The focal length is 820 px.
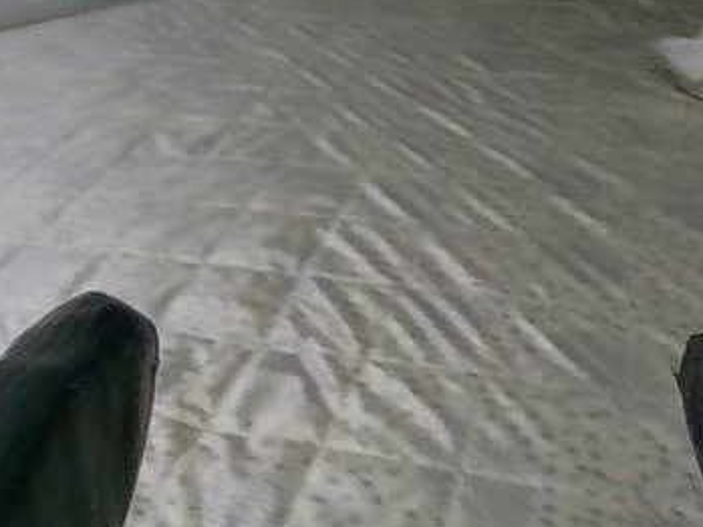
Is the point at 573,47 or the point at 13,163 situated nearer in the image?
the point at 13,163

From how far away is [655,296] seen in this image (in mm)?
667

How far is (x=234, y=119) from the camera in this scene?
0.981 metres

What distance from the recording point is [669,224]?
0.750 meters

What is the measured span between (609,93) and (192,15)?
0.660 meters

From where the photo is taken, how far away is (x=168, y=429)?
584 mm

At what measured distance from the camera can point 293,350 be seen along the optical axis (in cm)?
64.2

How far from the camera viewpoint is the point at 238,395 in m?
0.607

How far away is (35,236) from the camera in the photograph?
802mm

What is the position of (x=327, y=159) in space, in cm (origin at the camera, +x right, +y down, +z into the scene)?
(-2.6, -11.0, 88.5)

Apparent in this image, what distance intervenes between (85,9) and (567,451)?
3.709ft

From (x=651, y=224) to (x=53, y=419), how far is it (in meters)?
0.747

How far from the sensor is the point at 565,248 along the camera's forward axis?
0.729 meters

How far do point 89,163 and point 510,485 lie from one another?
61.3 cm

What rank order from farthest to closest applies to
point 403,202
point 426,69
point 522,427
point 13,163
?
1. point 426,69
2. point 13,163
3. point 403,202
4. point 522,427

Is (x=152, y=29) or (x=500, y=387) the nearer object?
(x=500, y=387)

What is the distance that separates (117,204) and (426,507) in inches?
19.14

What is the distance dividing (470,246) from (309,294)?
0.155 meters

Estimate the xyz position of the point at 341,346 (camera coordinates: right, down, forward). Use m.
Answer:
(-0.008, 0.067, 0.642)

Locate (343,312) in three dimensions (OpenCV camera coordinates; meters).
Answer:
(-0.006, 0.042, 0.676)

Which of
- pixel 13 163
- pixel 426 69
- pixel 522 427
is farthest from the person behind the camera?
pixel 426 69

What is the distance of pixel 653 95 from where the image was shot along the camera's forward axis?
0.970m

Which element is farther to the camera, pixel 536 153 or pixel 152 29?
pixel 152 29
